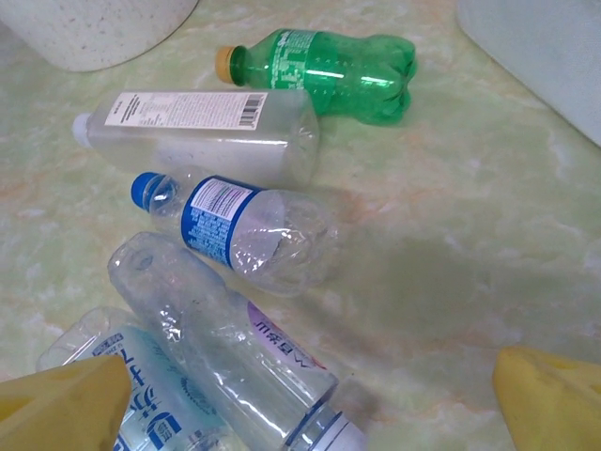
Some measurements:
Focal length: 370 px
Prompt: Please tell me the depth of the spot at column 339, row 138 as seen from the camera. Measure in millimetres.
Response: roughly 293mm

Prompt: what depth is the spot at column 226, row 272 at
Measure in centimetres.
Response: roughly 26.3cm

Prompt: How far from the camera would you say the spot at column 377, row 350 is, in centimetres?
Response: roughly 22.0cm

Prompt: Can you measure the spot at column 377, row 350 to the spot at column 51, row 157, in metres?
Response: roughly 0.355m

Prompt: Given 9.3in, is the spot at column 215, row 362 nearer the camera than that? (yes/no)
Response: yes

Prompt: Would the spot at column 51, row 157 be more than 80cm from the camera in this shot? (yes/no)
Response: no

